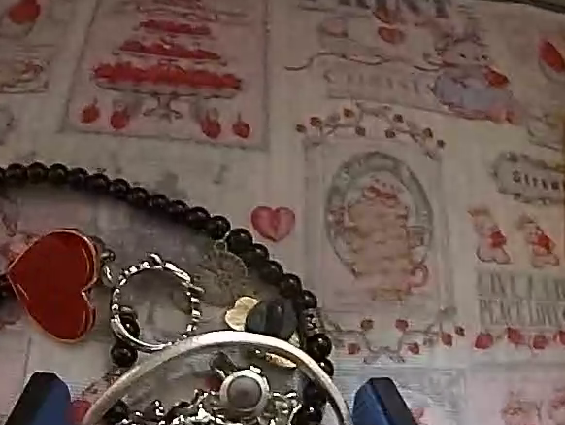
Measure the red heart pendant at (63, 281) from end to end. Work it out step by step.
Real span ≈ 2.1 cm
Edge pixels: (30, 245), (94, 316)
Span in the image = √((94 - 30)² + (316 - 245)²) = 96 px
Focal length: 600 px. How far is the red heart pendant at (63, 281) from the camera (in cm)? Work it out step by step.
Distance from the camera = focal length · real span / span in the image = 600 · 2.1 / 96 = 13.1 cm
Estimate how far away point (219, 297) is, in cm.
13.4
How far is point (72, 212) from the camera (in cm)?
14.2
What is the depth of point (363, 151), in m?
0.150
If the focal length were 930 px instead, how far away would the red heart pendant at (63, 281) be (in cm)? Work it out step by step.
Distance from the camera = focal length · real span / span in the image = 930 · 2.1 / 96 = 20.3 cm
